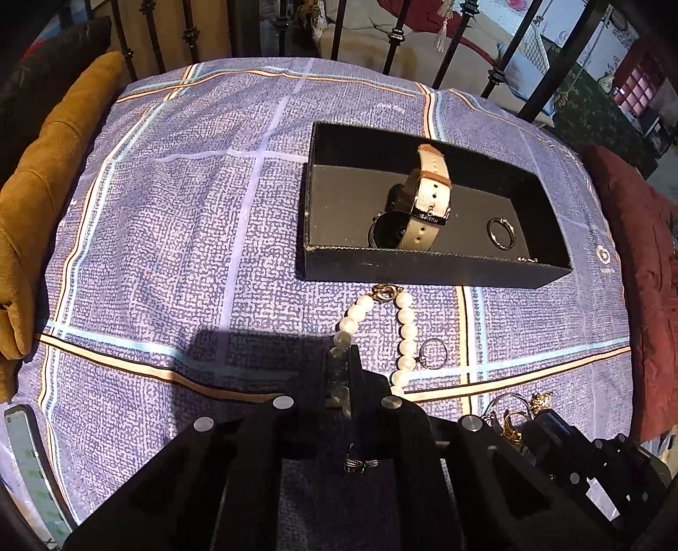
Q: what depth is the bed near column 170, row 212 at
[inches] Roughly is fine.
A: I'd say 6 inches.
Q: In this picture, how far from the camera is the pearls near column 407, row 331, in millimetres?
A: Somewhere near 148 millimetres.
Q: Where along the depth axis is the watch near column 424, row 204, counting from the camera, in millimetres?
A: 117 millimetres, roughly.
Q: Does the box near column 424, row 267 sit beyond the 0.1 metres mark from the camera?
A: yes
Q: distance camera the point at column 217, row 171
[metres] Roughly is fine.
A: Looks like 0.16 metres.
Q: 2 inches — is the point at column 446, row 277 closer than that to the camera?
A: no
